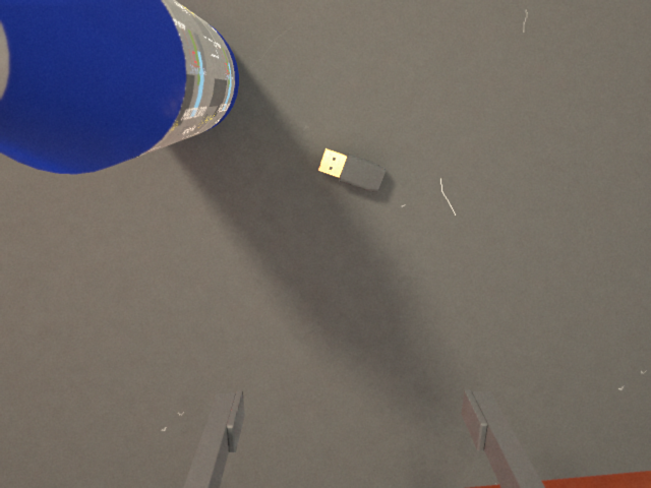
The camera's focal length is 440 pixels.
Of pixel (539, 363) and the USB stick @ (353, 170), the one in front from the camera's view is the USB stick @ (353, 170).
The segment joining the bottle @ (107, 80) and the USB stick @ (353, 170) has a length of 15.3 centimeters.
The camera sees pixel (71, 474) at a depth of 30.9 centimeters.
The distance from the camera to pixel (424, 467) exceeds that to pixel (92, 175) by 7.7 centimeters.
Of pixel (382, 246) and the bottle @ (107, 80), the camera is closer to the bottle @ (107, 80).
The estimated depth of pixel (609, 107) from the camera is 24.1 centimeters.
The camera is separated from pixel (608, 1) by 22.4 centimeters.
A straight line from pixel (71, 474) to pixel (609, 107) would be 41.4 centimeters long.
